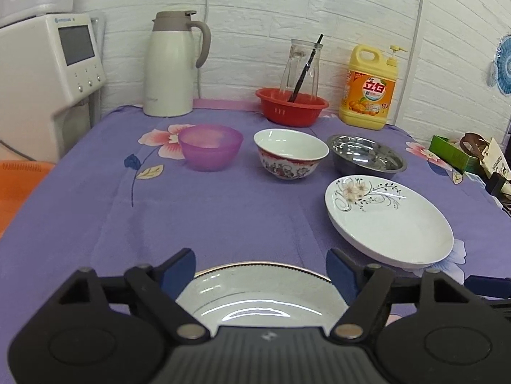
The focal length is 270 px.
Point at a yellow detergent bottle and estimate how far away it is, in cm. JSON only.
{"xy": [372, 78], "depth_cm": 64.6}
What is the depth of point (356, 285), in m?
0.101
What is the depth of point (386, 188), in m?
0.373
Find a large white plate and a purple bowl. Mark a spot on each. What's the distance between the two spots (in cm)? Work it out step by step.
Large white plate: at (396, 227), depth ~ 32.6 cm
Purple bowl: at (209, 140), depth ~ 42.8 cm
Gap in the image plane ~ 29.5 cm
Depth gap = 42.8 - 32.6 = 10.2 cm
Straight-line distance = sqrt(gap in the image plane**2 + depth gap**2) = sqrt(29.5**2 + 10.2**2) = 31.2 cm
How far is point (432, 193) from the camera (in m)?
0.433
